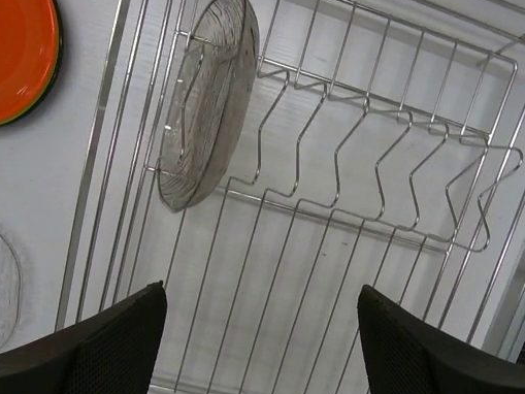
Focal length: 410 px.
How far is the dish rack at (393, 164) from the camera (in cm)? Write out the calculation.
Actual size ≈ 41.9 cm
Opposite edges: (88, 158), (518, 254)
Size in the image = sqrt((518 - 88)^2 + (254 - 158)^2) = 441 px
Depth = focal length * actual size / size in the image = 410 * 41.9 / 441 = 39.0 cm
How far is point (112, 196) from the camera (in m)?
0.36
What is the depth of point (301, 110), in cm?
35.3
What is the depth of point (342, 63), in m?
0.35
